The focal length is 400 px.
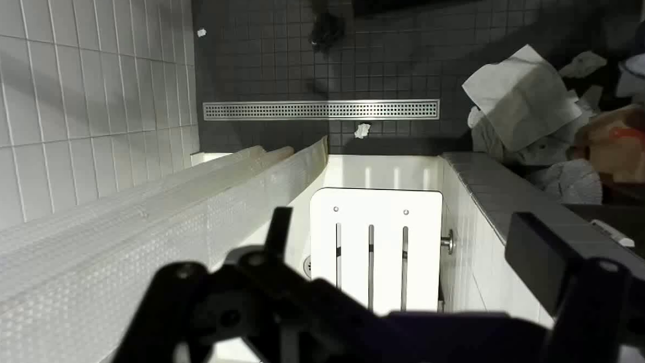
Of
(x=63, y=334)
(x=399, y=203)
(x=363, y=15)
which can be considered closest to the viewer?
(x=63, y=334)

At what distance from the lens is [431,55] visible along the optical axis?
1437 millimetres

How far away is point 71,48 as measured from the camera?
1078mm

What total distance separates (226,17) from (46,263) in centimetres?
136.0

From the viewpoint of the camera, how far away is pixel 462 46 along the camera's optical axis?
1405 mm

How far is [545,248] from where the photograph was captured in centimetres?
13.2

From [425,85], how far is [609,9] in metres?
0.613

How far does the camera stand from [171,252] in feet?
1.954

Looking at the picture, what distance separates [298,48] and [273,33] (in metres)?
0.118

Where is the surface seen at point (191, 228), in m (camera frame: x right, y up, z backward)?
(-0.210, -0.077, -0.649)

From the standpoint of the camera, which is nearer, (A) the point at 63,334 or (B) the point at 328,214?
(A) the point at 63,334

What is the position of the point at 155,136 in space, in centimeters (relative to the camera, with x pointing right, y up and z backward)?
(-59.2, 16.1, -143.3)

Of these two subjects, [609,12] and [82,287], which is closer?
[82,287]

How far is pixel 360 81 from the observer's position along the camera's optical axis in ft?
4.982

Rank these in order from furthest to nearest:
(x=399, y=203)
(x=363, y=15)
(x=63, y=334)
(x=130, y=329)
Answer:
1. (x=363, y=15)
2. (x=399, y=203)
3. (x=63, y=334)
4. (x=130, y=329)

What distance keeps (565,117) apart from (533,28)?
328mm

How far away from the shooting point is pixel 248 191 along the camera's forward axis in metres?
0.840

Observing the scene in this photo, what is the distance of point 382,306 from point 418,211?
0.274 metres

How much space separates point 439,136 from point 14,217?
1289 mm

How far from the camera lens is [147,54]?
1378mm

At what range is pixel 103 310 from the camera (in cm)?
47.6

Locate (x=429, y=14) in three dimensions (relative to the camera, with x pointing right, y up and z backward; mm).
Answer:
(378, 592, -1415)

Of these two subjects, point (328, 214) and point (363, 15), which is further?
point (363, 15)
